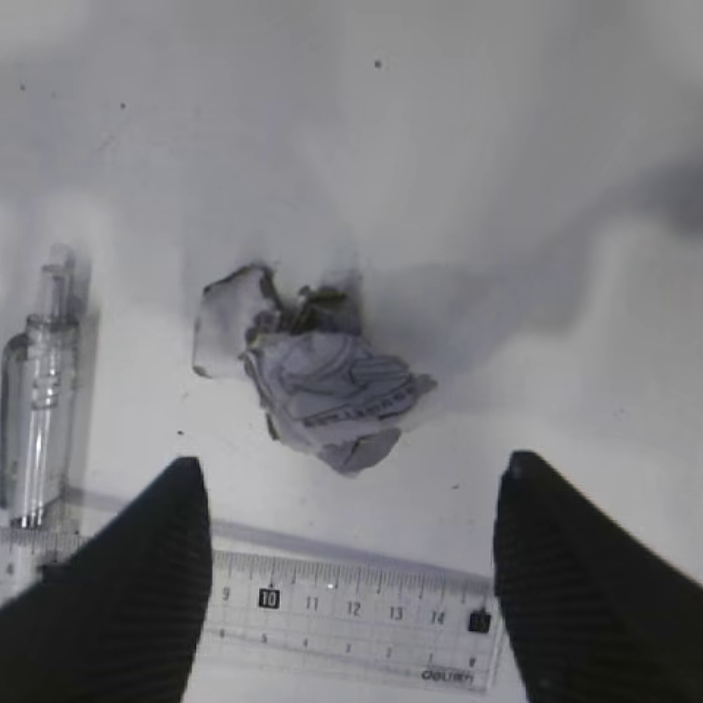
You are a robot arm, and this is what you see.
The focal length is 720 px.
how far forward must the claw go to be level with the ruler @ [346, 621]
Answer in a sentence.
The approach-axis offset between the TCP and the ruler @ [346, 621] is 0.029 m.
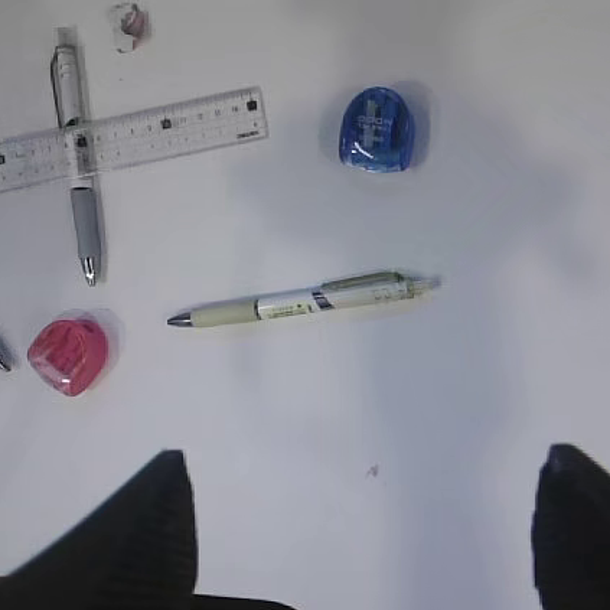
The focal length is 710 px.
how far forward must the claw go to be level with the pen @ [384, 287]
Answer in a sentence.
The approach-axis offset between the TCP and the pen @ [384, 287] is 0.236 m.
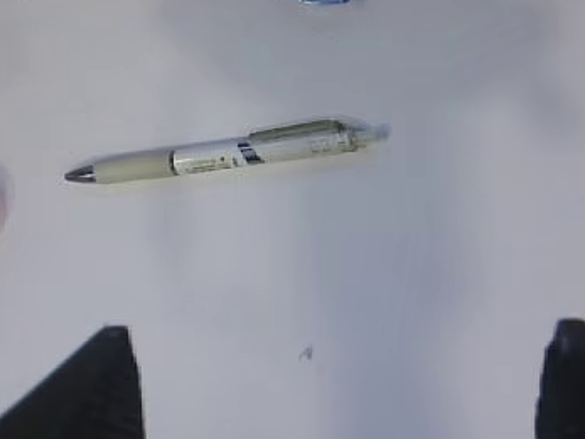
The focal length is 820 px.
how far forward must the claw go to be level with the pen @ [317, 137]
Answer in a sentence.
The approach-axis offset between the TCP and the pen @ [317, 137] is 0.237 m.
